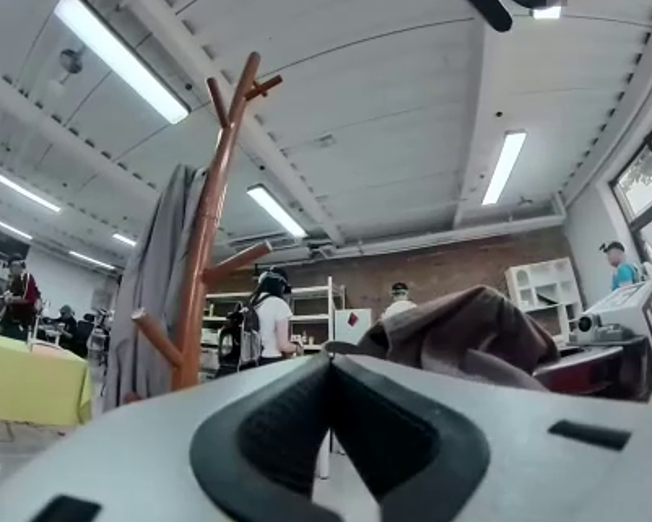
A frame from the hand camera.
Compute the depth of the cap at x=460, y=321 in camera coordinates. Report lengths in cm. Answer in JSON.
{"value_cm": 18}
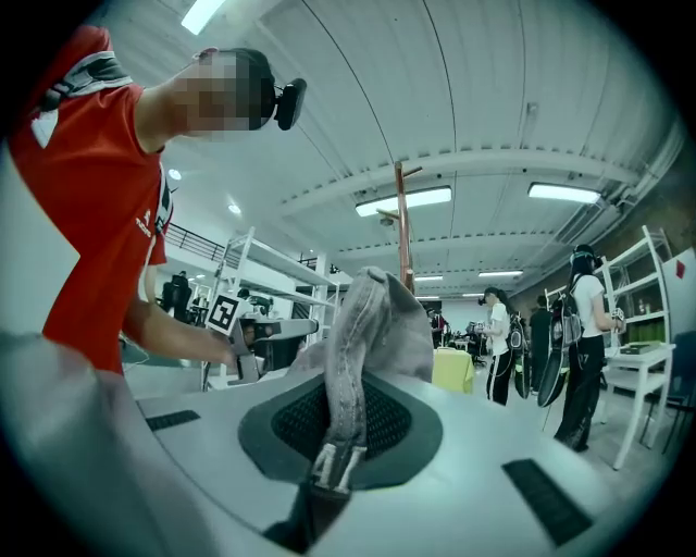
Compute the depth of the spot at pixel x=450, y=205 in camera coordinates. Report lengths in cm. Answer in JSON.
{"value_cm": 214}
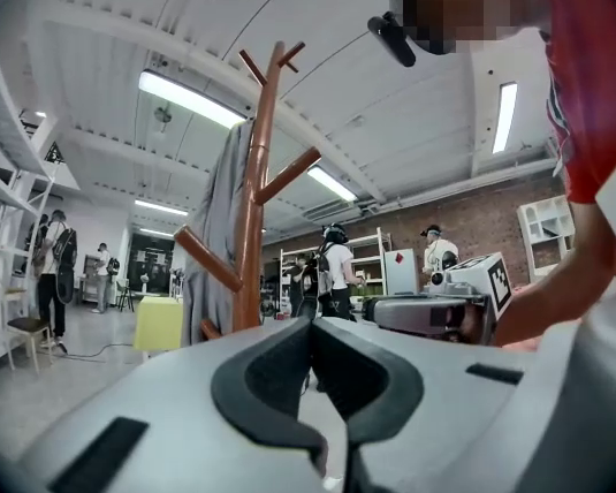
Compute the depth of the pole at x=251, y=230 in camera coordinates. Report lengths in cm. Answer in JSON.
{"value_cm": 22}
